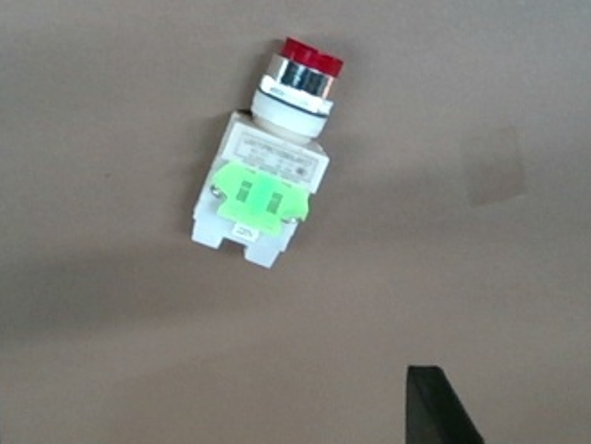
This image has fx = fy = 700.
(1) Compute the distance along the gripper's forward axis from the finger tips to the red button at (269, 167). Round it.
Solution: 4 in forward.
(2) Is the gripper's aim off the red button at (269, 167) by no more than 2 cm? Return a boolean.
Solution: False
